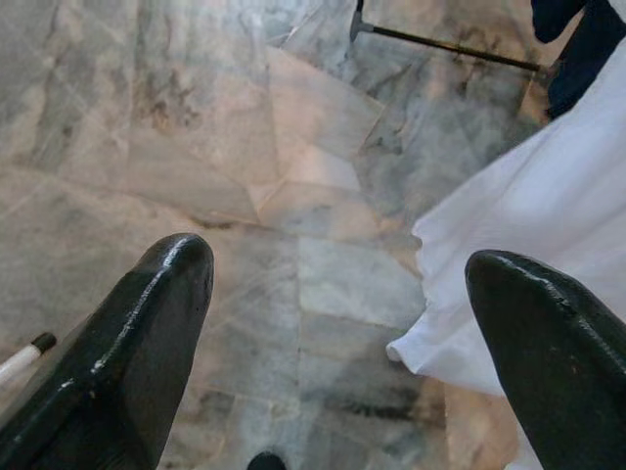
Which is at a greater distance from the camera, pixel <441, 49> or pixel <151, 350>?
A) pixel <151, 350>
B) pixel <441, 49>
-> B
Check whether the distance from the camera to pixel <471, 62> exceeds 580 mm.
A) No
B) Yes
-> B
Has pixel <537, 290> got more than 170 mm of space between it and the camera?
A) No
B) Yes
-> A
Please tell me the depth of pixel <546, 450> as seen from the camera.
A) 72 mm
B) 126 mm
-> A
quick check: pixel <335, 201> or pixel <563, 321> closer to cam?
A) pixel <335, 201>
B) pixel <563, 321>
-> B
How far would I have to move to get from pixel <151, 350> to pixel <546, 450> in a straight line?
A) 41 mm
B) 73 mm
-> B
